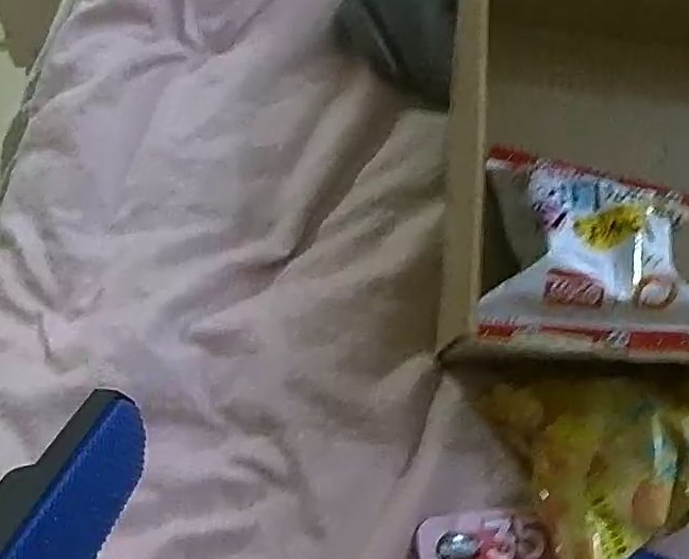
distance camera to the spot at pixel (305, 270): 11.3 in.
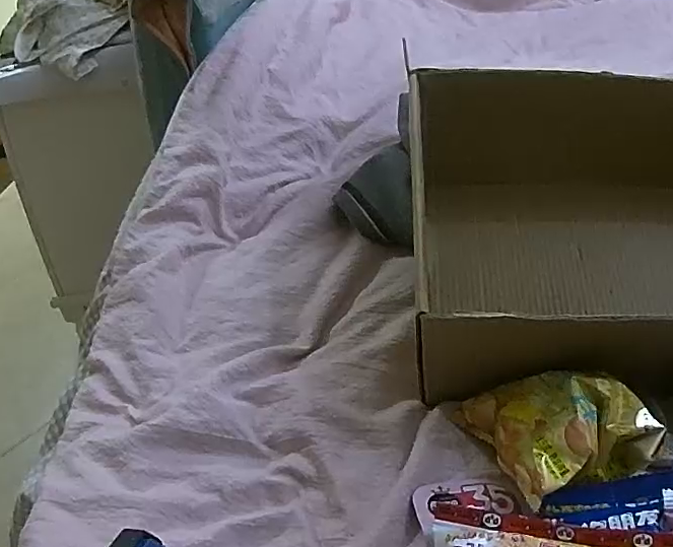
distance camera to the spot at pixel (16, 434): 39.6 in.
